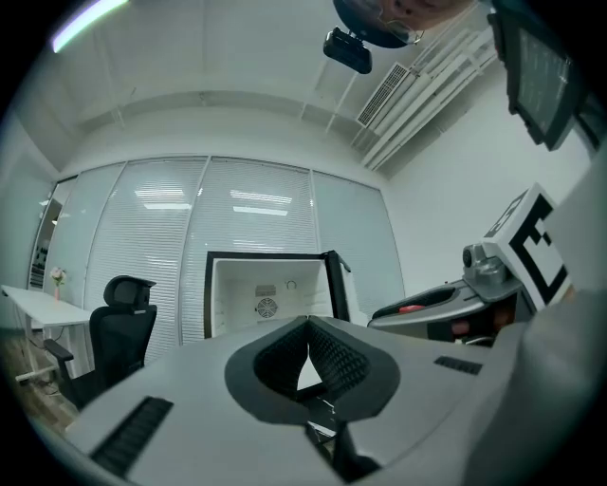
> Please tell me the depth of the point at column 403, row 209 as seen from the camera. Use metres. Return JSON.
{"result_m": 1.73}
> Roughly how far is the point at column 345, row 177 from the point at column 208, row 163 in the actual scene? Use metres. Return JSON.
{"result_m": 1.55}
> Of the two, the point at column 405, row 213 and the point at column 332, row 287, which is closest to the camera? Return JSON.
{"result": "point at column 332, row 287"}
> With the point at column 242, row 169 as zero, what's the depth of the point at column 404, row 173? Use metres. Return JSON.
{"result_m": 0.46}
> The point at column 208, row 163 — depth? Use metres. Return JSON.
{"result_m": 1.14}
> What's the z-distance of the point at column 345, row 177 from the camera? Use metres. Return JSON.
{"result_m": 1.67}
